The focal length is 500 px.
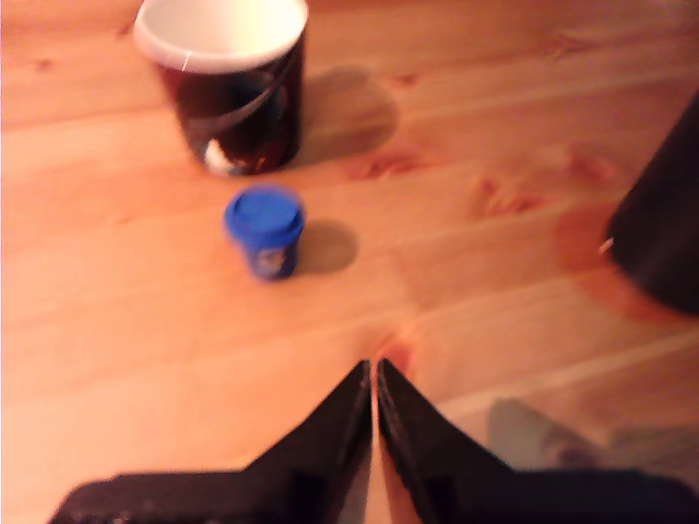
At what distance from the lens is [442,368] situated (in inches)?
8.91

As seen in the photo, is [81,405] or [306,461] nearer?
[306,461]

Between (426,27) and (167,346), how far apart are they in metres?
0.32

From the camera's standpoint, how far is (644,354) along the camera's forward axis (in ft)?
0.78

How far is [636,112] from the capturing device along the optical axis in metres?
0.35

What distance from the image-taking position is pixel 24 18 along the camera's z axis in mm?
376

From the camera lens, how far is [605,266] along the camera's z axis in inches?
10.48

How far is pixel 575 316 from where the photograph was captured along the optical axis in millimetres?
247

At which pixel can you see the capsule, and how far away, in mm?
(265, 231), 213 mm

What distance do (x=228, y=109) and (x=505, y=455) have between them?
0.20 metres

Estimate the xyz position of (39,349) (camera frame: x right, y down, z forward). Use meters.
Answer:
(-0.137, 0.039, 0.221)

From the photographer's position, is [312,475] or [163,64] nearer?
[312,475]

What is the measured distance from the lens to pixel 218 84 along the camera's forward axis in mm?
233

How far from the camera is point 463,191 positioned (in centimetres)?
29.4

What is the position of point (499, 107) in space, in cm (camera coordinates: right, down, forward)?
(10.4, -10.7, 34.3)

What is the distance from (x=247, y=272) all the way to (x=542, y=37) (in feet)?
1.03

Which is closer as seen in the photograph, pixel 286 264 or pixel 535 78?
pixel 286 264

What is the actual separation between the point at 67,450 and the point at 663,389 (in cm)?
25.6
